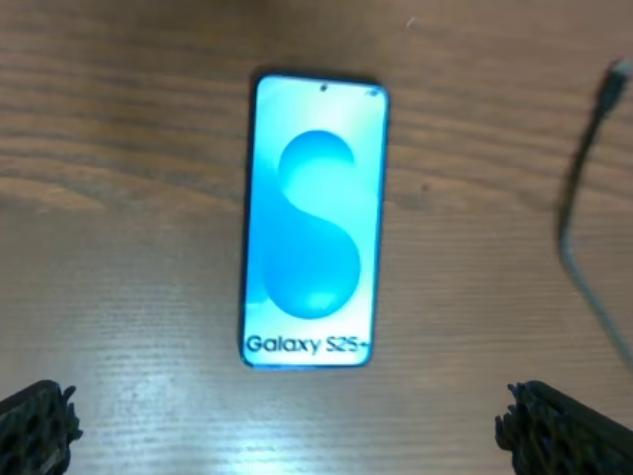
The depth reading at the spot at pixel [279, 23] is twenty-five centimetres.
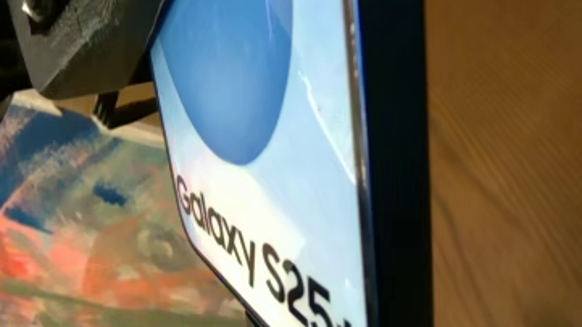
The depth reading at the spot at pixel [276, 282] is eight centimetres.
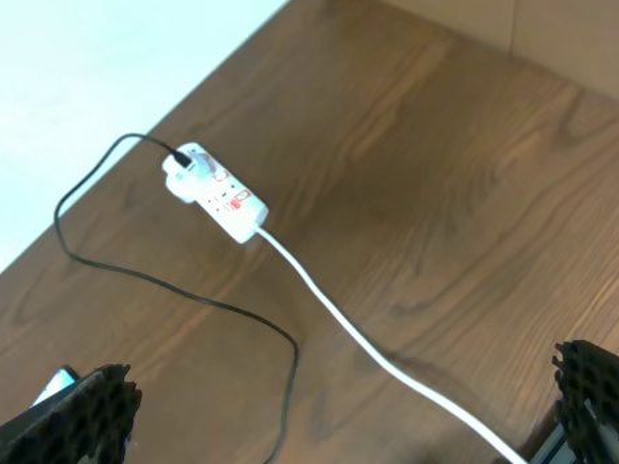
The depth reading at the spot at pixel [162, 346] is sixty centimetres.
